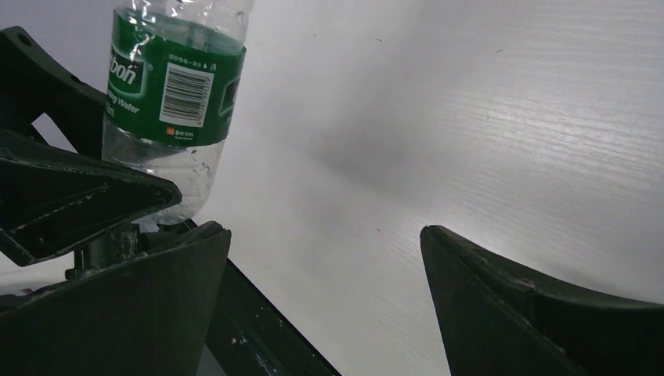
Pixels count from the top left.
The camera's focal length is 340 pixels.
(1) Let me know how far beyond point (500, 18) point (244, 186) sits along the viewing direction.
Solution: Just about 8.2 inches.
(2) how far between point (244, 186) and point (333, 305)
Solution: Close to 7.9 inches.
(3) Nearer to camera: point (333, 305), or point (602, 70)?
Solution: Closer: point (602, 70)
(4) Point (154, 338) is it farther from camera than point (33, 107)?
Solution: No.
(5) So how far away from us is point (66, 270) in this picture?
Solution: That's 15.8 inches.
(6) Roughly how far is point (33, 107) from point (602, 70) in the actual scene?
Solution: Around 13.7 inches.
